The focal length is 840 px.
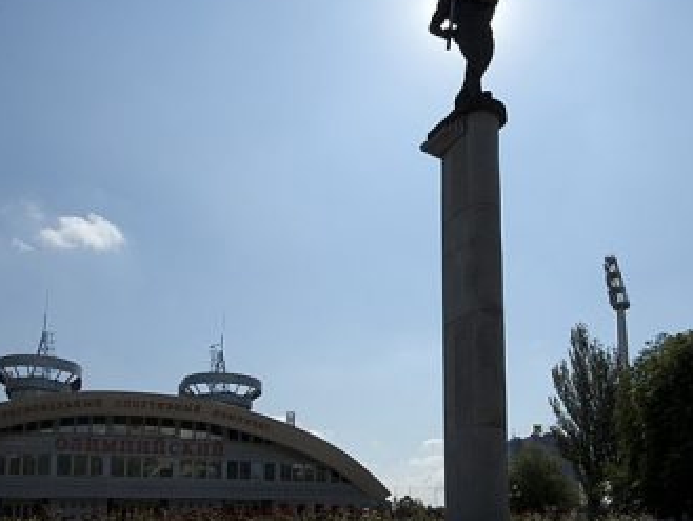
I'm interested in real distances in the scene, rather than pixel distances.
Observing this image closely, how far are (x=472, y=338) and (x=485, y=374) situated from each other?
59 cm

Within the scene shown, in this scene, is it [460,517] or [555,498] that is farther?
[555,498]

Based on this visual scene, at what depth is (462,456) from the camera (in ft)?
40.9

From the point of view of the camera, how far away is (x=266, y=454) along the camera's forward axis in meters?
65.0

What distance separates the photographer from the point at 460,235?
44.2 ft

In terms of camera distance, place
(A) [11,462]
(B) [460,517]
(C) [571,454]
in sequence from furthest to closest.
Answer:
1. (A) [11,462]
2. (C) [571,454]
3. (B) [460,517]

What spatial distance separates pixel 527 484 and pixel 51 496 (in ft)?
107

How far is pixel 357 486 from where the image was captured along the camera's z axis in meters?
69.1

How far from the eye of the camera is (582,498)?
51.7m

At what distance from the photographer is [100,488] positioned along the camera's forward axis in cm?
5976

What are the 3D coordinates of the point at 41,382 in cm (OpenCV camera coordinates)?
(-2386, 975, 6826)

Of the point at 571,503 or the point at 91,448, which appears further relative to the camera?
the point at 91,448

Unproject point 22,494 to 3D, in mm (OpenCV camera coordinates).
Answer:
(-21793, 15950, 58498)

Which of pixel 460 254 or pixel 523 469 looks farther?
pixel 523 469

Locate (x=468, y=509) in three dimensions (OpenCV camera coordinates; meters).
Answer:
(1.86, 3.75, 12.36)

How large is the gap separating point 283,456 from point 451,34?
54.5 metres

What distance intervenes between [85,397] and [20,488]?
7.19 meters

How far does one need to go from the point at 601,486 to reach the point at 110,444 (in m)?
34.8

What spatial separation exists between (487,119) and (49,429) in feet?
175

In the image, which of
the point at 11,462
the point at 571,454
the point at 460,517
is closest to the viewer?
the point at 460,517

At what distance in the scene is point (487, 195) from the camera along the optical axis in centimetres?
1336

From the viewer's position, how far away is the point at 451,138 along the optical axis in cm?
1415

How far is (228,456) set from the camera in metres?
63.7
